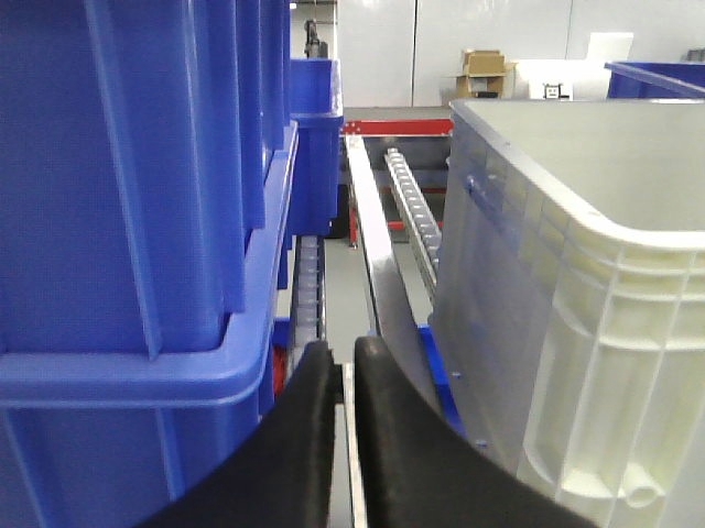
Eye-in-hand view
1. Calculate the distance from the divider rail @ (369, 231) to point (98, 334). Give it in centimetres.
54.0
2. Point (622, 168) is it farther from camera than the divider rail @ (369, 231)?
no
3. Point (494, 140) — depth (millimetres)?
354
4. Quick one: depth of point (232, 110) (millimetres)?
219
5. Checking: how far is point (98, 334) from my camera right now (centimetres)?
22.8
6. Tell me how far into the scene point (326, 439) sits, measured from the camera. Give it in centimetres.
9.2
